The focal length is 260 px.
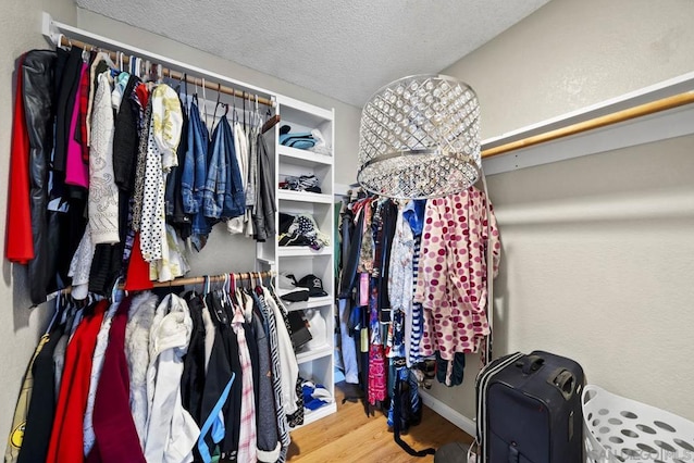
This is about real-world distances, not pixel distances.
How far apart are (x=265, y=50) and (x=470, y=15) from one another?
1170 mm

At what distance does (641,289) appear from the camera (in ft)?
3.24

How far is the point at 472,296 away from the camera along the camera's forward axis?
125cm

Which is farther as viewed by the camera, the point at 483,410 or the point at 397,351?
the point at 397,351

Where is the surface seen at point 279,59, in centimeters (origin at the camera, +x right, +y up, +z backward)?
(-44, 112, -166)

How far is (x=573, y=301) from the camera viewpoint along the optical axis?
3.79ft

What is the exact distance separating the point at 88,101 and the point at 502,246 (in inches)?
78.4

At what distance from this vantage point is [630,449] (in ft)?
3.10

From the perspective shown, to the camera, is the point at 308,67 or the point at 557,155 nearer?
the point at 557,155

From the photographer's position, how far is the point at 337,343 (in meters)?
2.06

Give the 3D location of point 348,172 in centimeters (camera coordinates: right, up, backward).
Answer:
(1, 51, -221)

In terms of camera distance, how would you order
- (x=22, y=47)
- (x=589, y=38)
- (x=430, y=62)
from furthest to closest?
(x=430, y=62) → (x=589, y=38) → (x=22, y=47)

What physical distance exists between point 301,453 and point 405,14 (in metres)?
2.39

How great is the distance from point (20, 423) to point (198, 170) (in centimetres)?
107

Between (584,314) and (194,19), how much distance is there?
7.84ft

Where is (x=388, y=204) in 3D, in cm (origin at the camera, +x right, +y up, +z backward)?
(26, 16, -158)

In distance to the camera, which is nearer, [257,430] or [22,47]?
[22,47]

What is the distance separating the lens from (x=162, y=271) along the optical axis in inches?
43.2

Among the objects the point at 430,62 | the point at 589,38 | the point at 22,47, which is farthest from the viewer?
the point at 430,62

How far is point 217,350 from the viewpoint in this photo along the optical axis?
1118mm

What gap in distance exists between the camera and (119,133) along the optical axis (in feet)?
3.25

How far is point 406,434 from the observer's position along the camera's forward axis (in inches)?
61.5

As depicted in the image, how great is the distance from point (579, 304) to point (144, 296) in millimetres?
1993
